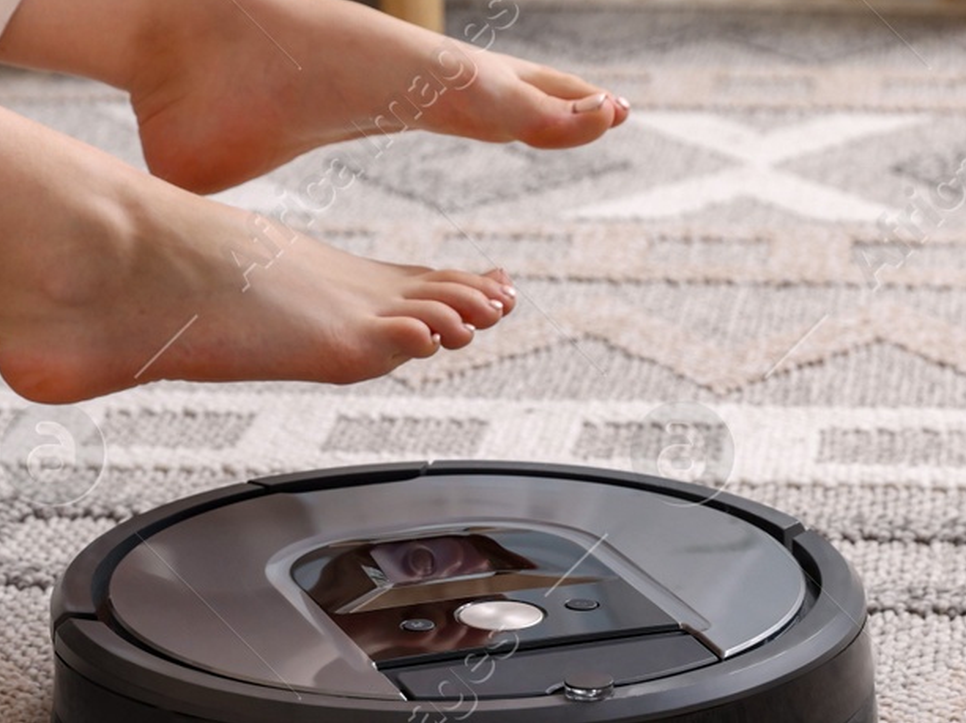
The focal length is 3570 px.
The glossy vacuum lid closer than 2.1 feet to the lens? Reply YES or NO. NO
Using depth, how far is the glossy vacuum lid seen at (448, 577) from the robotic vacuum cleaner seen at (460, 673)? (Unit: feet) Reply in plain English. The glossy vacuum lid seen at (448, 577) and the robotic vacuum cleaner seen at (460, 673) are 0.3 feet apart.
please estimate depth for the robotic vacuum cleaner
(Unit: feet) Reply in plain English. From the viewpoint of this photo, the robotic vacuum cleaner is 4.9 feet away.
